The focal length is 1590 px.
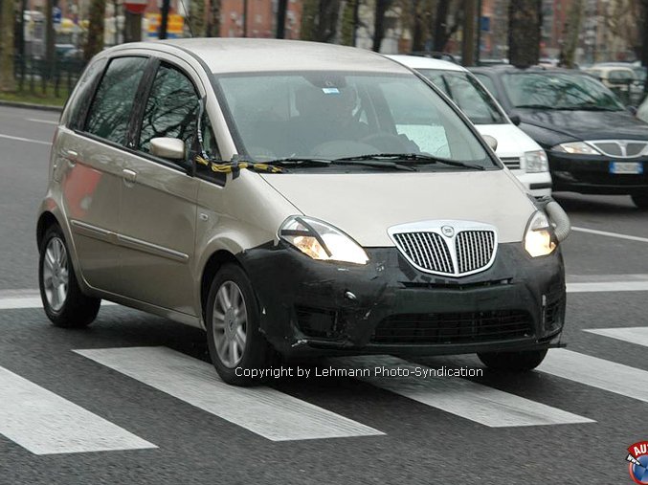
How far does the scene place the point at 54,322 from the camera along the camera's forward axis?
9.13 metres

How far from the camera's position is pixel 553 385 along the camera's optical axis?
24.8 ft

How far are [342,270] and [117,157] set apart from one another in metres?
2.09

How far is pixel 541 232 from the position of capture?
294 inches

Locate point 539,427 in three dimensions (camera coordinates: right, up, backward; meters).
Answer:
(0.90, -0.77, -6.62)

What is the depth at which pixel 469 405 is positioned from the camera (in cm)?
705

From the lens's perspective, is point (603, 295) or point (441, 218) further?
point (603, 295)

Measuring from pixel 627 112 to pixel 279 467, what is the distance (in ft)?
43.0

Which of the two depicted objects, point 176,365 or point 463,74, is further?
point 463,74

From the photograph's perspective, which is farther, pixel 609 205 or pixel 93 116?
pixel 609 205

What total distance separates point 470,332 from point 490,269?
0.30 metres

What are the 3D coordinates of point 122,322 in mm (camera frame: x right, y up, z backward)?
(-1178, -471, -9324)

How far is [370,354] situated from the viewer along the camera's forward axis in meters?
7.04

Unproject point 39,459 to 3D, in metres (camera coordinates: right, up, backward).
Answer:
(-1.05, -0.80, -5.87)

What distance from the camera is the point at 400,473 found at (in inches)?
227

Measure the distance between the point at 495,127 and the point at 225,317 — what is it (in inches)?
342

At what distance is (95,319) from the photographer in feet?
30.7

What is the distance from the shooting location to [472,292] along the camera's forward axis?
703cm

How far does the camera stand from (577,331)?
9251mm

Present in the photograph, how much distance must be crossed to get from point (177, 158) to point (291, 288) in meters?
1.23

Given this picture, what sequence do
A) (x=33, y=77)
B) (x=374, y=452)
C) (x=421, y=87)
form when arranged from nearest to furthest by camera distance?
(x=374, y=452) → (x=421, y=87) → (x=33, y=77)

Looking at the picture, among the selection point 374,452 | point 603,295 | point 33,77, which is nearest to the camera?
point 374,452

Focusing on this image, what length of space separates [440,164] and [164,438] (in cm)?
233
